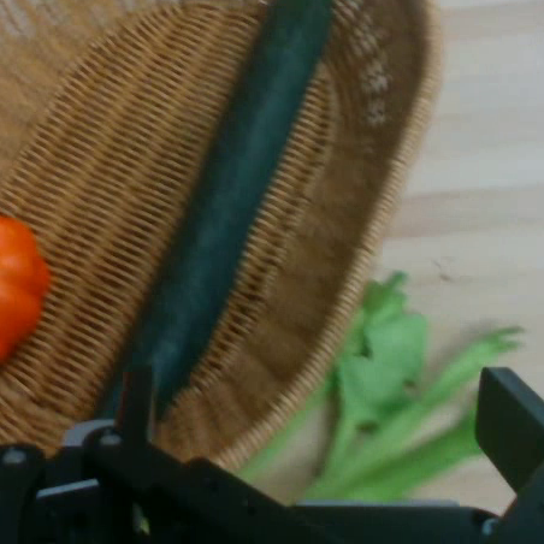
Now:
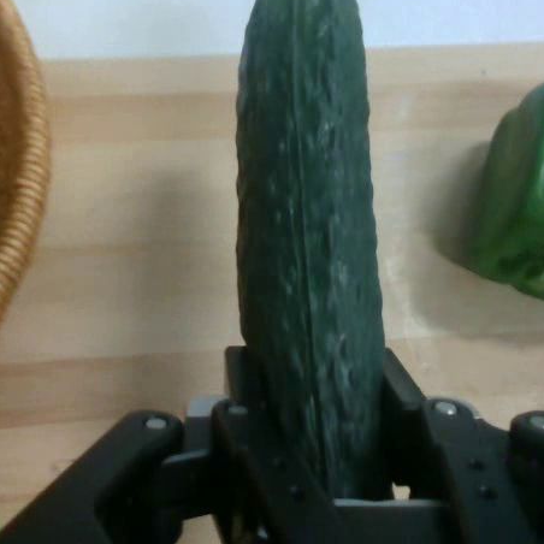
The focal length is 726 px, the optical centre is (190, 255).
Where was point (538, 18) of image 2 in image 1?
out of view
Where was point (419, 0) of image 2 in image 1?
out of view
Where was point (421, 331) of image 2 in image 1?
out of view
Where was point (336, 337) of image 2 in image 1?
out of view
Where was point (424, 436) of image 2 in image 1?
on the gripper
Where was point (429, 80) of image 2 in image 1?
out of view
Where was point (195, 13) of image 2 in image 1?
out of view
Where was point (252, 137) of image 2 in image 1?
out of view
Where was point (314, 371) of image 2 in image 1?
out of view
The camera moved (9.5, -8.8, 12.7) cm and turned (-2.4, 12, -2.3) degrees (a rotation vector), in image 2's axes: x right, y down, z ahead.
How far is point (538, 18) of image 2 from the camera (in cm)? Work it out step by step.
Same point in image 1: out of view, so can't triangulate
Depth ~ 36.2 cm
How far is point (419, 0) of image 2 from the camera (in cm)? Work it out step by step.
Same point in image 1: out of view, so can't triangulate
Depth ~ 36.1 cm
